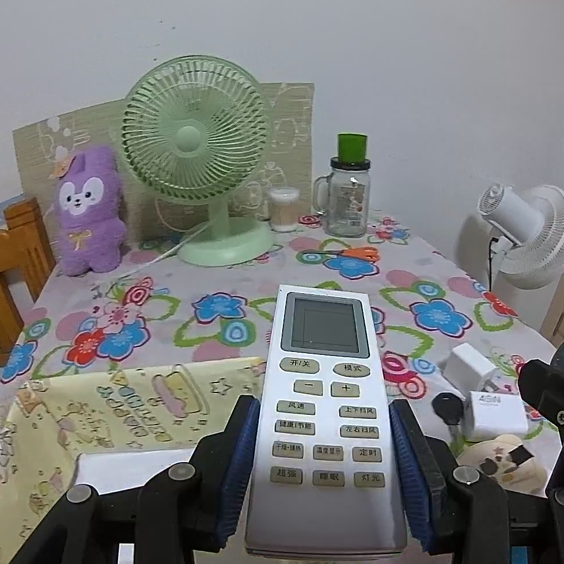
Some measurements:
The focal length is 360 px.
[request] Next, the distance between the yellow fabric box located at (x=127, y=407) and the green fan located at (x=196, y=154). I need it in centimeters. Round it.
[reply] Roughly 32cm in a straight line.
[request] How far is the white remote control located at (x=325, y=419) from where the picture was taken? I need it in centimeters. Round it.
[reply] That's 11cm.
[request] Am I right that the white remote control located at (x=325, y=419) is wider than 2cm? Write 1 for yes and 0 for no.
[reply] 1
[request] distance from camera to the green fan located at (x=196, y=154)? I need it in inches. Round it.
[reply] I'd say 16in.
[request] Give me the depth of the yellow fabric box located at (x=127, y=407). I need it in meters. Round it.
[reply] It's 0.22m away.
